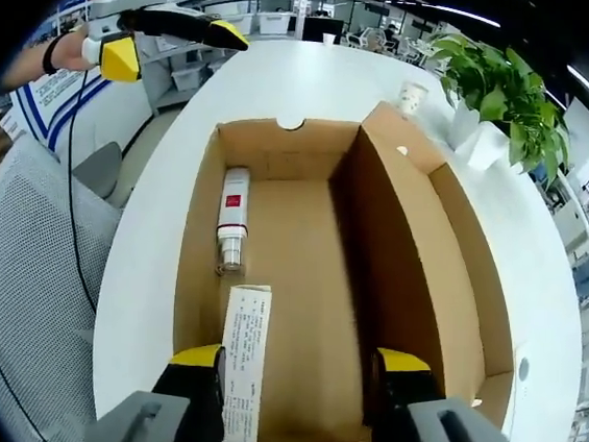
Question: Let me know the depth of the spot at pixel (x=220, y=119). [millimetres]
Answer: 365 mm.

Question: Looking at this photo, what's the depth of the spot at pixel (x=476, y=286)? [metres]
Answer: Its depth is about 0.19 m.

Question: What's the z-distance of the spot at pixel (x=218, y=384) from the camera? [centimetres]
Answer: Maybe 7 cm.

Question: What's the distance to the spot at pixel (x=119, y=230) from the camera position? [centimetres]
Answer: It's about 22 cm away.

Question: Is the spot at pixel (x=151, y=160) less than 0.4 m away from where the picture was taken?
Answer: Yes

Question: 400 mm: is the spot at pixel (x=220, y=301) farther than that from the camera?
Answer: No

